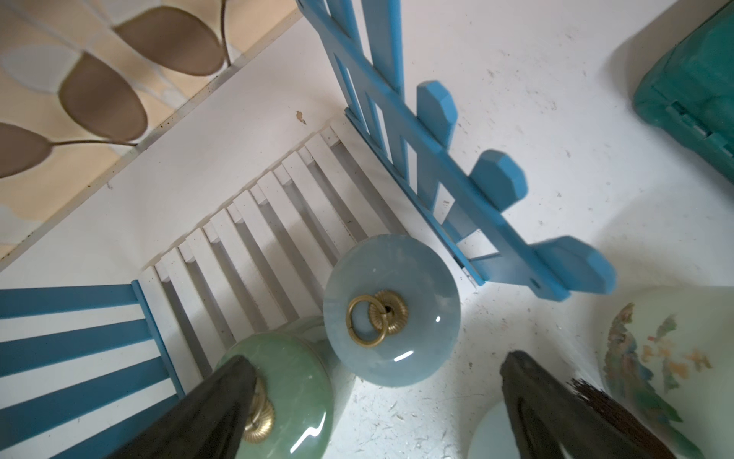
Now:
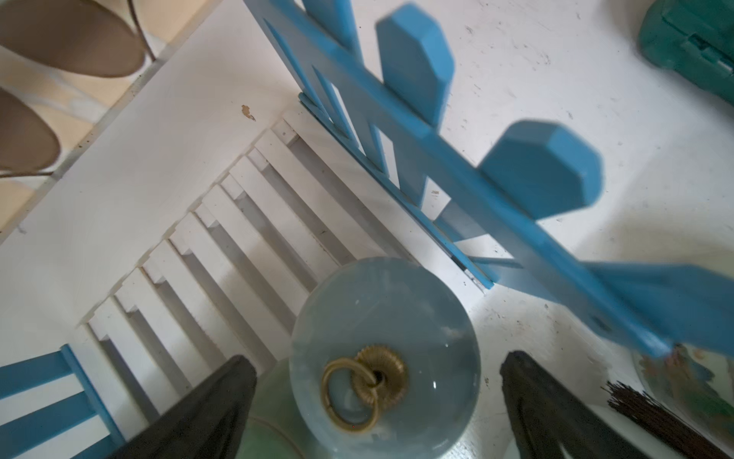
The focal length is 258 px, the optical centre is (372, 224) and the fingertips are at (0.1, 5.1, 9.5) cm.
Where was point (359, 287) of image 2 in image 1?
[378, 258]
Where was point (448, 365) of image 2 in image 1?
[436, 316]
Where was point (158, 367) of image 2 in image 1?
[205, 309]
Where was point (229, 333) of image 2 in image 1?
[265, 290]
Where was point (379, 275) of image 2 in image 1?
[394, 251]
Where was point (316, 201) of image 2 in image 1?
[347, 194]
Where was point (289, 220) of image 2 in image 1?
[324, 207]
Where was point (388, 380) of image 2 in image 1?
[394, 314]
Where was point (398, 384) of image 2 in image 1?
[401, 319]
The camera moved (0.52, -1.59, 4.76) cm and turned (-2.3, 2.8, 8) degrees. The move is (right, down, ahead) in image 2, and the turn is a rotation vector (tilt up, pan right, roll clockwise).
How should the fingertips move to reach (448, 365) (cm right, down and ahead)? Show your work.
Same point in image 1: (436, 316)
Lens distortion: small
Without the rotation = (436, 316) rotated by (2.3, -2.8, -8) degrees = (433, 295)
Parallax in y = 295 − 365 = -70 px
Pixels from centre = 295 − 224 = 71 px
Depth = (focal length × move down − pixels from centre × move ahead) ÷ parallax = (258 × (-1.59) − 71 × 4.76) ÷ (-70) = (-410.22 − 337.96) ÷ (-70) = -748.18 ÷ (-70) = 10.7 cm
Right of the camera ≈ 3.1 cm
Down from the camera ≈ 5.5 cm
Offset = (right, down, depth) − fingertips = (3.1, 5.5, 10.7) − (0.1, 5.1, 9.5) = (3.0, 0.4, 1.2) cm
Between the fingers? maybe
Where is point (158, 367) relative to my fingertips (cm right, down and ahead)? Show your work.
Same point in image 1: (205, 309)
Lens distortion: small
Without the rotation = (205, 309) rotated by (2.3, -2.8, -8) degrees = (202, 324)
Parallax in x = 202 − 158 = 44 px
Pixels from centre = 202 − 372 = -170 px
Depth = (focal length × move right − pixels from centre × move ahead) ÷ parallax = (258 × 0.52 − (-170) × 4.76) ÷ 44 = (134.16 − (-809.2)) ÷ 44 = 943.36 ÷ 44 = 21.4 cm
Right of the camera ≈ -17.9 cm
Down from the camera ≈ 11.1 cm
Offset = (right, down, depth) − fingertips = (-17.9, 11.1, 21.4) − (0.1, 5.1, 9.5) = (-18.0, 6.0, 11.9) cm
Between the fingers? no
